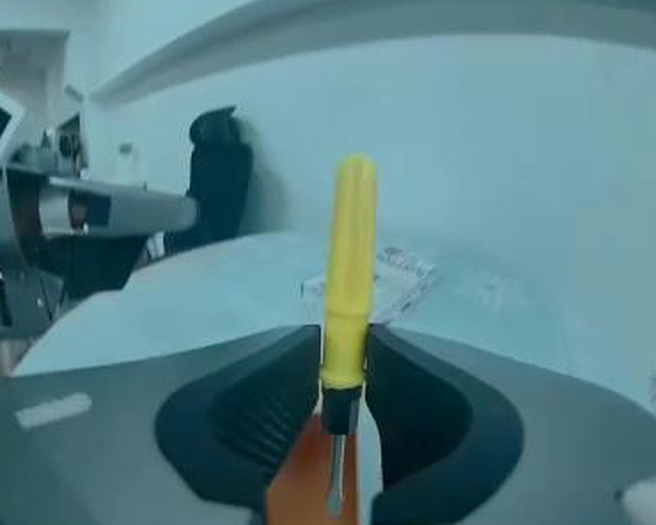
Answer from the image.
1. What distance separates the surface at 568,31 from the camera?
34.2 cm
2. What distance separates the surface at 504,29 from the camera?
42.4 cm
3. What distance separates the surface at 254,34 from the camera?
80.1 cm
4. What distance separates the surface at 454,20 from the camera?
47.5 cm
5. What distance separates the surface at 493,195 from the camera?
62.4 cm
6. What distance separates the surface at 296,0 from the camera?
59.7 cm
